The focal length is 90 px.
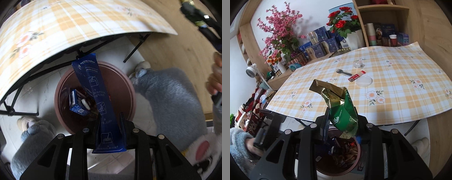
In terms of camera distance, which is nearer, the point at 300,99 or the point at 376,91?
the point at 376,91

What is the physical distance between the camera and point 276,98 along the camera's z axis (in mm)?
503

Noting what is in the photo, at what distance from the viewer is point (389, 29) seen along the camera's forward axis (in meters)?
0.612

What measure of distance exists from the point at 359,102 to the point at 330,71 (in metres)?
0.291

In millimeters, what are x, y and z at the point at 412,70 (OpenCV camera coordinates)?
(331, -83, 285)

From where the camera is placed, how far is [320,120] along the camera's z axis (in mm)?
87

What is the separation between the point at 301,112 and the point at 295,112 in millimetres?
41

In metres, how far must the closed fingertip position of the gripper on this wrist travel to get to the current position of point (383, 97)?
0.185

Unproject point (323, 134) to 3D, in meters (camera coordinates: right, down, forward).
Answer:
(-0.016, 0.041, 0.067)

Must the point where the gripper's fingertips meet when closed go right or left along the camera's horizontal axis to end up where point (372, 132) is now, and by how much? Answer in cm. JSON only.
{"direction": "right", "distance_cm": 2.5}

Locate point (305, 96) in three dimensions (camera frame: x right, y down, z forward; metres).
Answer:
(-0.174, 0.037, 0.397)

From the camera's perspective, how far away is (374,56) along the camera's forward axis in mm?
482

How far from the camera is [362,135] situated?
0.214 feet

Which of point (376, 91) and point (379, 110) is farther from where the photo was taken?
point (376, 91)

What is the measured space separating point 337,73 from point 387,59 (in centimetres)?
29.5

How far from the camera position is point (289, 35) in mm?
834

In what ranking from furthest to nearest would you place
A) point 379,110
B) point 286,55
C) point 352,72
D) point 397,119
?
point 286,55 → point 352,72 → point 379,110 → point 397,119

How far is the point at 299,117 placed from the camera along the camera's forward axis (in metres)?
0.306

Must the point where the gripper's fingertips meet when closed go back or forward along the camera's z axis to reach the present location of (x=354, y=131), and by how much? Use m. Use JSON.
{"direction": "back", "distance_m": 0.043}

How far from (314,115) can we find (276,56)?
1183 mm

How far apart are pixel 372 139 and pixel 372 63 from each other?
43.1 cm

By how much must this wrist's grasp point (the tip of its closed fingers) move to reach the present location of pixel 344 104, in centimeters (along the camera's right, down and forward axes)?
(0.2, -1.9, -3.5)

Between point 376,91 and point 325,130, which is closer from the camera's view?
point 325,130

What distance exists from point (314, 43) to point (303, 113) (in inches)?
32.88

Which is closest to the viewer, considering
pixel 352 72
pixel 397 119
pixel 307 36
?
pixel 397 119

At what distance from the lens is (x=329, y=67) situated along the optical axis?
54.9 cm

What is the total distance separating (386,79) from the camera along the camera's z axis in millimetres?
307
